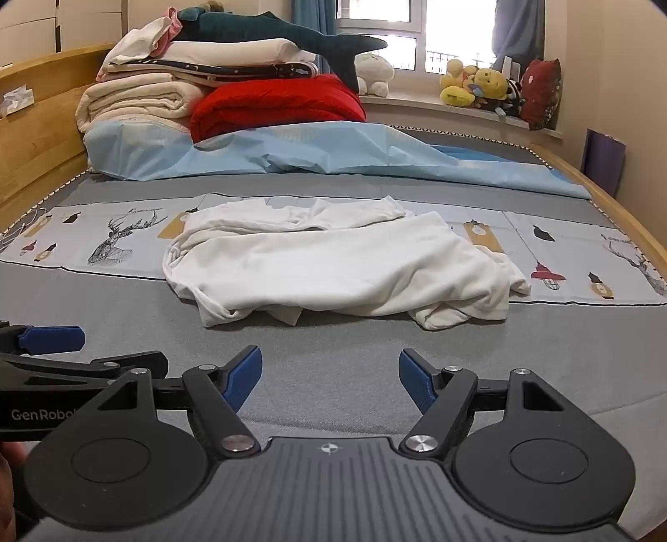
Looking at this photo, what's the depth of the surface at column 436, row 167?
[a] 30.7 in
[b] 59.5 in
a
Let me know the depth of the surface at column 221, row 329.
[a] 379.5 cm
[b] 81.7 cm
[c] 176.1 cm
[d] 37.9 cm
d
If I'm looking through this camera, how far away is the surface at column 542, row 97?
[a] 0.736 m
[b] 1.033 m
b
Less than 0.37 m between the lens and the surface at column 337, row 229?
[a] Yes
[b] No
b
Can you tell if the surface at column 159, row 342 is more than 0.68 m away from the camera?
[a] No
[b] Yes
a
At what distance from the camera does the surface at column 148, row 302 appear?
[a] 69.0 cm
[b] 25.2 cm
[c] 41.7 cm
c
